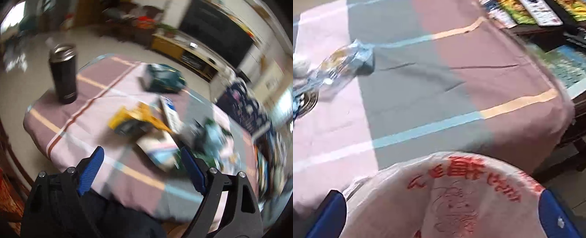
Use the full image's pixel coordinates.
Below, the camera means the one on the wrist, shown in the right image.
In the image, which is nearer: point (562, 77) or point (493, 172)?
point (493, 172)

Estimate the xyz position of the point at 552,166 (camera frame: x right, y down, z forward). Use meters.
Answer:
(0.349, 0.146, 0.782)

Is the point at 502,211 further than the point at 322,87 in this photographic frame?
No

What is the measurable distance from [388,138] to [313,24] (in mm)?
402

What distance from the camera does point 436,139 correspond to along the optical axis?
0.366 m

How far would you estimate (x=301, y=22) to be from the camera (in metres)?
0.595

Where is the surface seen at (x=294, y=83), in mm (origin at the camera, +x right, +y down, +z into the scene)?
(-274, -67, 460)

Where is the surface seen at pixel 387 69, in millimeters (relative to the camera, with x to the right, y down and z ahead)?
(-89, -84, 457)

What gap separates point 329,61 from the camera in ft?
1.477

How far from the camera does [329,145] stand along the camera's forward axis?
37.1cm

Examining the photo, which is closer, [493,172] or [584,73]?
[493,172]

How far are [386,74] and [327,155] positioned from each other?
0.169m

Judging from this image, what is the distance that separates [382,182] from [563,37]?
16.43 inches

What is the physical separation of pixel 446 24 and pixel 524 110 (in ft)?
0.827

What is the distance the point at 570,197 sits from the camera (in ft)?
2.452

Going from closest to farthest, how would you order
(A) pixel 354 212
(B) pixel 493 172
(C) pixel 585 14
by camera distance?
(A) pixel 354 212, (B) pixel 493 172, (C) pixel 585 14

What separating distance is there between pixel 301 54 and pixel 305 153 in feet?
0.684

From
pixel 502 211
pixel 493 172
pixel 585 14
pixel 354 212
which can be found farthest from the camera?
pixel 585 14

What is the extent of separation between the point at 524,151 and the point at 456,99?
126 millimetres

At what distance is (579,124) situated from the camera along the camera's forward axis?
57.7cm

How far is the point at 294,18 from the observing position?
24.21 inches

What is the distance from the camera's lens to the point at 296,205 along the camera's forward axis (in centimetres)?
31.8

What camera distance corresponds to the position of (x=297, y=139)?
0.382 meters
